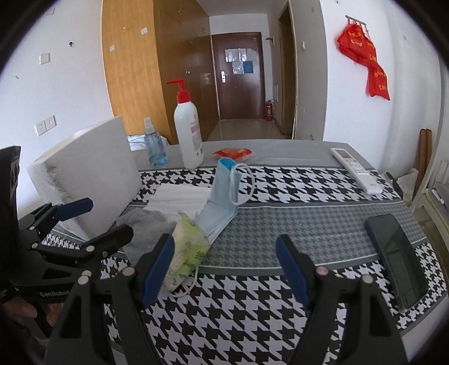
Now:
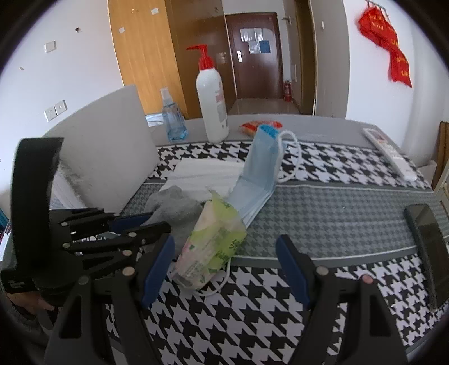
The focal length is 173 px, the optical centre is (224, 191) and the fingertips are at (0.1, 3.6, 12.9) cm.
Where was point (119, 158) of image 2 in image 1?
[107, 183]
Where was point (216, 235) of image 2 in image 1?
[184, 247]
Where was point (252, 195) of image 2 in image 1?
[218, 216]
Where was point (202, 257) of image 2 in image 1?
[174, 264]
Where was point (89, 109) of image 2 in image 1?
[82, 140]
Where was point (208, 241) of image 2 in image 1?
[178, 252]
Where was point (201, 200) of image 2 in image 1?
[174, 220]
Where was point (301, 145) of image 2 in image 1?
[267, 170]
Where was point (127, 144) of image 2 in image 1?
[114, 171]
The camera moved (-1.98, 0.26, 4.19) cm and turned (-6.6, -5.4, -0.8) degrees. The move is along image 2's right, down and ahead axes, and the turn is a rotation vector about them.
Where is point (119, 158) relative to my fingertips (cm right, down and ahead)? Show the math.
In image 1: (107, 183)
Lens distortion: too large to triangulate
Depth by eye ~ 21.3 cm
Right of the camera ~ -15.2 cm
Down from the camera ~ -4.7 cm
From the fingertips = (right, down, depth) - fingertips = (-15.2, -4.7, 21.3) - (0.1, 3.6, 12.9) = (-15.3, -8.3, 8.4) cm
Between the fingers? no
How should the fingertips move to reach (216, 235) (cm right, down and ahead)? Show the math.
In image 1: (184, 247)
Lens distortion: too large to triangulate
Depth by eye ~ 13.7 cm
Right of the camera = (x - centre x) * depth / focal length = (216 - 224) * 13.7 / 173 = -0.6 cm
Down from the camera = (y - centre y) * depth / focal length = (235 - 191) * 13.7 / 173 = 3.5 cm
From the fingertips = (right, down, depth) - fingertips = (-0.6, 3.5, 13.7) - (0.1, 3.6, 12.9) = (-0.7, -0.1, 0.8) cm
Between the fingers? maybe
